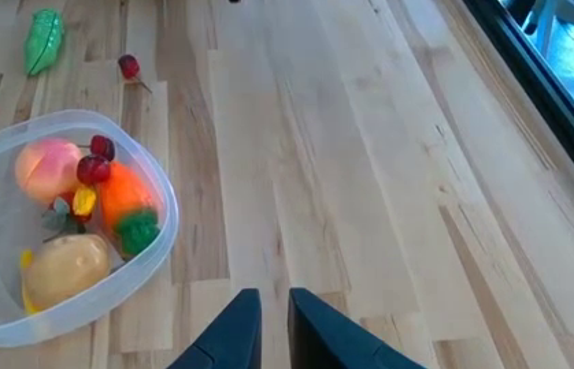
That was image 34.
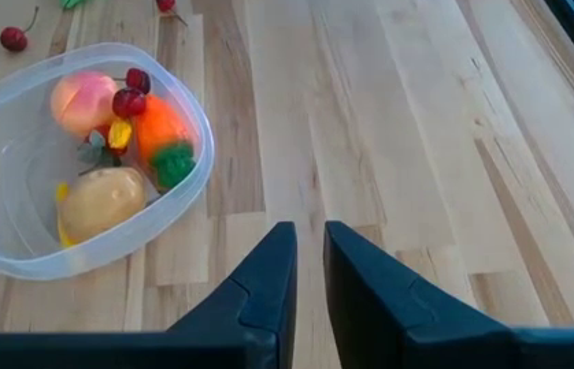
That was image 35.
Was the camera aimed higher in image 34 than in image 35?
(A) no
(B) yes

B

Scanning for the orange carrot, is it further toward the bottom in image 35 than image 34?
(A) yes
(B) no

B

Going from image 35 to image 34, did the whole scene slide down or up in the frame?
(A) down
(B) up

A

